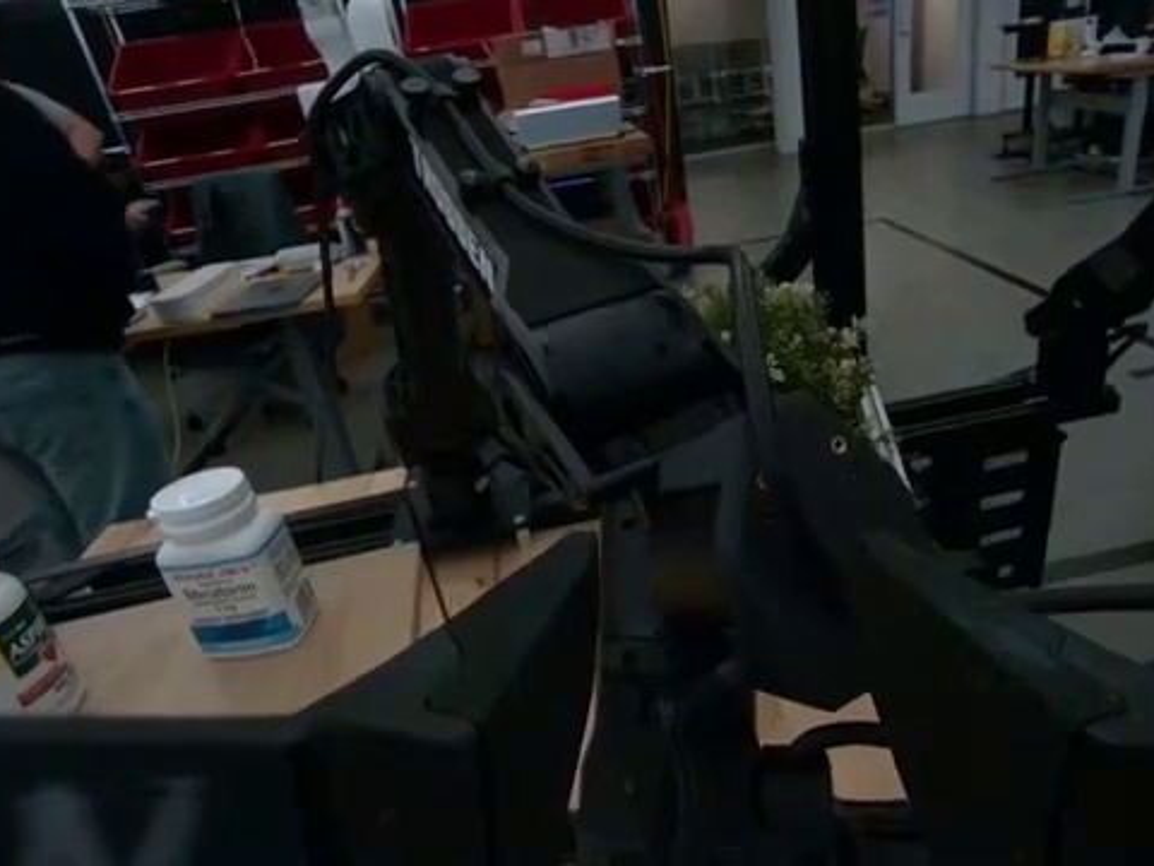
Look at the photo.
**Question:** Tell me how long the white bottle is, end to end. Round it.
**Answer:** It's 0.09m long.

